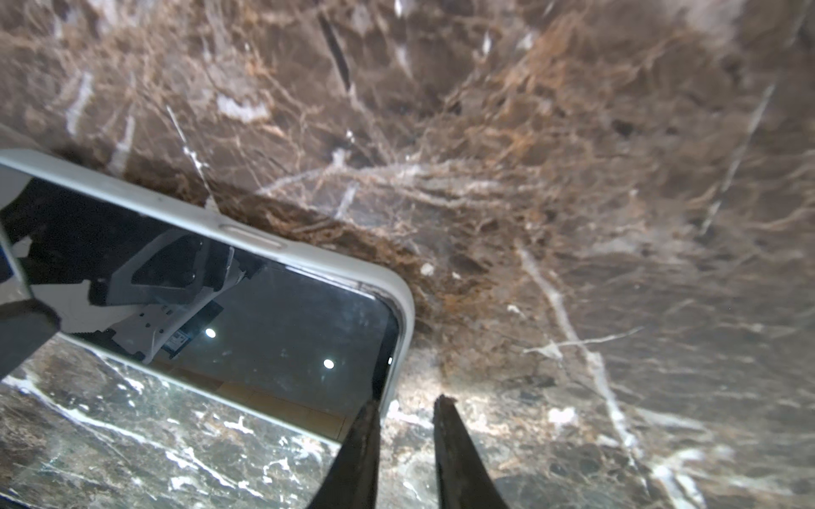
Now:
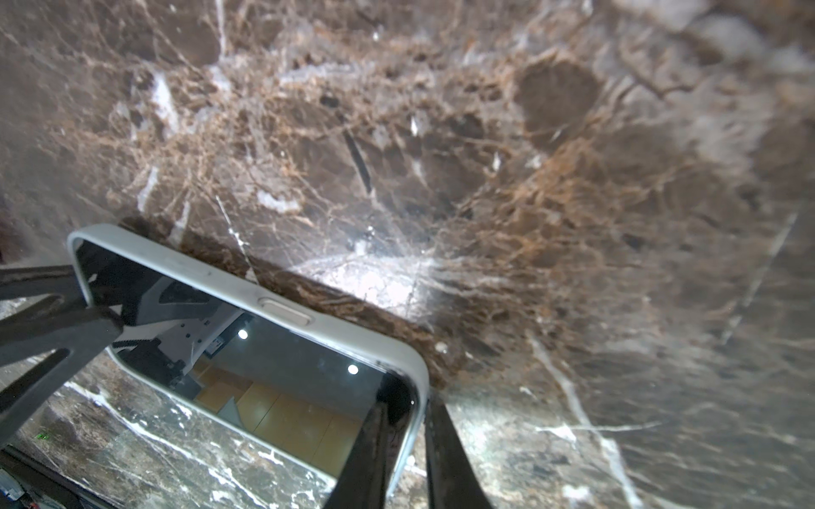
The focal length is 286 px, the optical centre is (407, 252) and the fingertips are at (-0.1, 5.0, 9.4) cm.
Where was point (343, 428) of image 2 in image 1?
[321, 372]
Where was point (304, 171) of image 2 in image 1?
[272, 68]
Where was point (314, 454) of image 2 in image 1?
[290, 409]
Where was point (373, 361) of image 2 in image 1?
[354, 282]
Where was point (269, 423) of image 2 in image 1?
[237, 378]
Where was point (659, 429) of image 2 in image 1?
[641, 333]
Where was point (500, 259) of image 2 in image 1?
[490, 160]
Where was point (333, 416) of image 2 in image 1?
[310, 358]
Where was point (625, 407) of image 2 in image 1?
[610, 315]
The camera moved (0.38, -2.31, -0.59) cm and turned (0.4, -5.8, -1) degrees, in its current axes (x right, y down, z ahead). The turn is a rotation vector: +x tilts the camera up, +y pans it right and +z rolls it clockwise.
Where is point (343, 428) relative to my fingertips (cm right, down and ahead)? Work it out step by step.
Match in image 1: (321, 372)
Lens distortion: small
With the camera's turn undone = (321, 372) rotated by (-0.4, 5.8, 1) degrees = (350, 370)
Shift in y = 370 - 428 = -58 px
Pixels from centre = 370 - 252 = 118 px
Depth = (focal length * move down - pixels from centre * move ahead) / shift = (286 * (-2.31) - 118 * (-0.59)) / (-58) = (-660.66 - (-69.62)) / (-58) = -591.04 / (-58) = 10.2 cm
Right of the camera ~ -2.3 cm
Down from the camera ~ 5.9 cm
From the fingertips = (right, down, depth) - fingertips = (-2.3, 5.9, 10.2) - (-0.1, 5.0, 9.4) = (-2.2, 0.9, 0.8) cm
Is that point where the fingertips would close? maybe
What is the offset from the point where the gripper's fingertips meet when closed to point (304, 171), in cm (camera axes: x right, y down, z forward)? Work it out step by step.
Match in image 1: (272, 68)
Lens distortion: small
With the camera's turn undone = (272, 68) rotated by (-0.4, 5.8, 1) degrees = (309, 76)
Shift in y = 76 - 171 = -95 px
Pixels from centre = 76 - 252 = -176 px
Depth = (focal length * move down - pixels from centre * move ahead) / shift = (286 * (-2.31) - (-176) * (-0.59)) / (-95) = (-660.66 - 103.84) / (-95) = -764.5 / (-95) = 8.0 cm
Right of the camera ~ -2.9 cm
Down from the camera ~ -2.1 cm
From the fingertips = (right, down, depth) - fingertips = (-2.9, -2.1, 8.0) - (-0.1, 5.0, 9.4) = (-2.8, -7.1, -1.4) cm
Is that point where the fingertips would close? no
